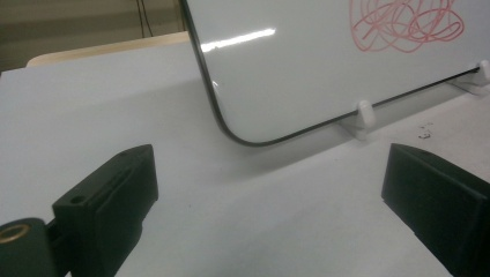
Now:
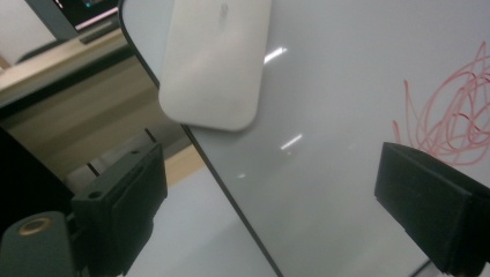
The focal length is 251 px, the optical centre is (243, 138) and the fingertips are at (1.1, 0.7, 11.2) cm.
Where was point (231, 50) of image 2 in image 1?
out of view
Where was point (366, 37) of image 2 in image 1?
out of view
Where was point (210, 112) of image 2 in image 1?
out of view
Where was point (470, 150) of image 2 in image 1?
[408, 40]
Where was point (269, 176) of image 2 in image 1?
out of view
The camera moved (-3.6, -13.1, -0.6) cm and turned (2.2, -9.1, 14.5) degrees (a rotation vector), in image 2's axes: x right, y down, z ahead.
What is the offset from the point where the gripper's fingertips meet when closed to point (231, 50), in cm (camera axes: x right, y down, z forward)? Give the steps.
In image 1: out of view, so can't triangulate
Depth by eye ~ 18.7 cm
Right of the camera = (x - centre x) * depth / focal length = (231 - 243) * 18.7 / 251 = -0.9 cm
Down from the camera = (y - centre y) * depth / focal length = (50 - 138) * 18.7 / 251 = -6.6 cm
From the fingertips = (right, down, depth) - fingertips = (-0.9, -6.6, 18.7) - (1.1, 0.7, 11.2) = (-2.0, -7.3, 7.5) cm
Would the fingertips close on that exact spot? no
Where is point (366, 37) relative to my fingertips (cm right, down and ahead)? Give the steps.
In image 1: out of view, so can't triangulate
Depth by eye ~ 20.6 cm
Right of the camera = (x - centre x) * depth / focal length = (366 - 243) * 20.6 / 251 = 10.1 cm
Down from the camera = (y - centre y) * depth / focal length = (37 - 138) * 20.6 / 251 = -8.3 cm
From the fingertips = (right, down, depth) - fingertips = (10.1, -8.3, 20.6) - (1.1, 0.7, 11.2) = (9.0, -9.0, 9.4) cm
Would the fingertips close on that exact spot? no
